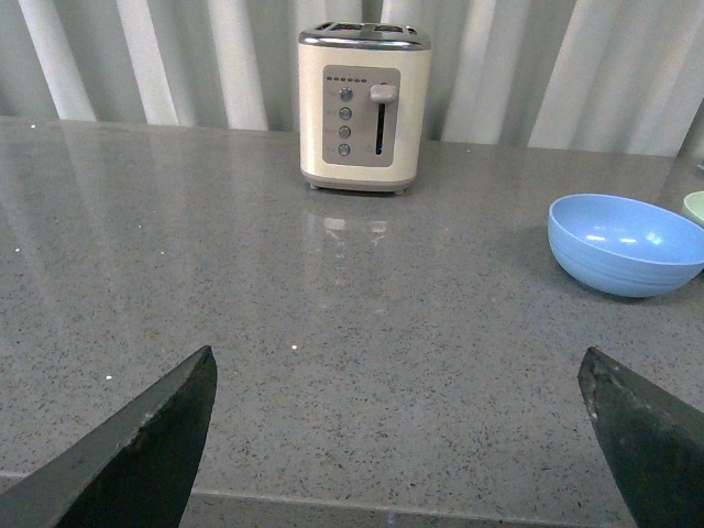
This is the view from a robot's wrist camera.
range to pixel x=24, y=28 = 29.6 inches
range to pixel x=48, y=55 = 29.7 inches
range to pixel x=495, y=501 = 8.8 inches
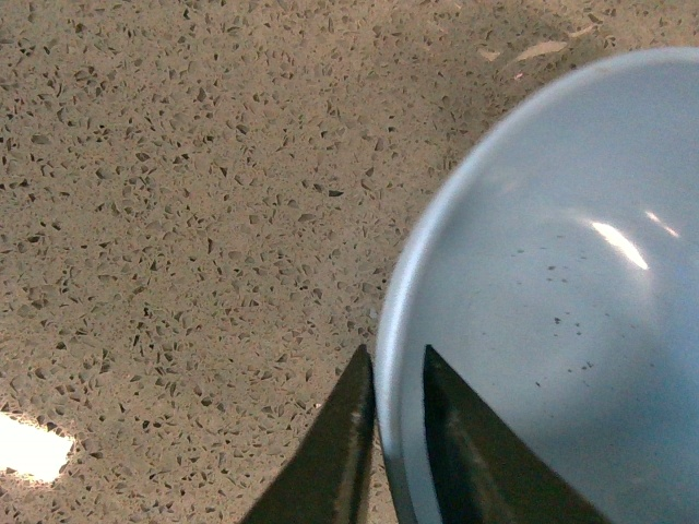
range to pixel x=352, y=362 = 3.5 inches
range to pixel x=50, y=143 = 4.6 inches
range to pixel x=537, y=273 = 5.0 inches
